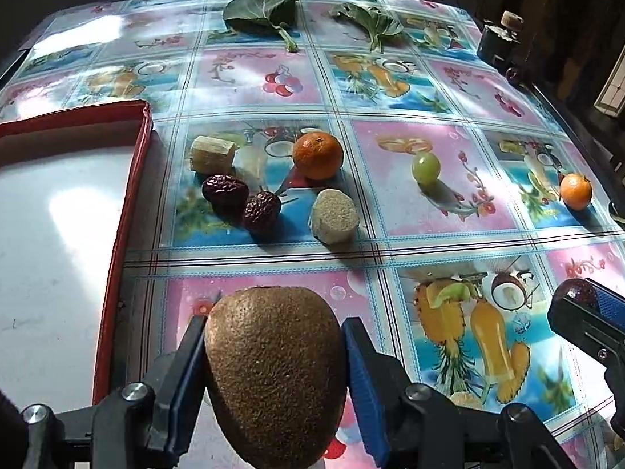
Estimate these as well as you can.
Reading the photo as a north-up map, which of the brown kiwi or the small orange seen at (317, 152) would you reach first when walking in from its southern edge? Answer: the brown kiwi
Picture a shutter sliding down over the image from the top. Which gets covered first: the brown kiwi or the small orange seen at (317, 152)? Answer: the small orange
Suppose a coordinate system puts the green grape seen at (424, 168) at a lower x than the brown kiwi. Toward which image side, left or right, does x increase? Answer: left
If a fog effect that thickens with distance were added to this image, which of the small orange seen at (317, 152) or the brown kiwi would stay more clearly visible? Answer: the brown kiwi
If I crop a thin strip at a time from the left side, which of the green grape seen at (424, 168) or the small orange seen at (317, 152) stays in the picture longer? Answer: the green grape
